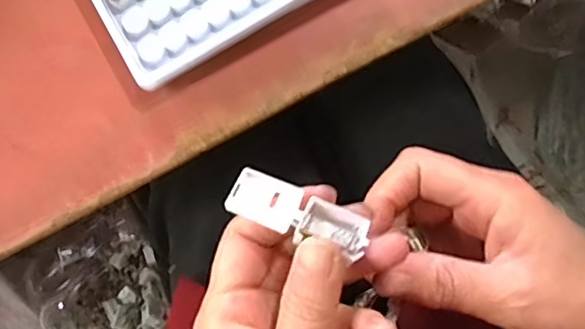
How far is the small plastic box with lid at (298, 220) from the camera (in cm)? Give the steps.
Opposite edges: (233, 186), (368, 245)
Real size ~ 6.0 cm
Apparent size = sqrt((368 - 233)**2 + (245 - 186)**2) = 147 px
Focal length ~ 550 px
Depth = focal length * real size / apparent size = 550 * 6.0 / 147 = 22.4 cm
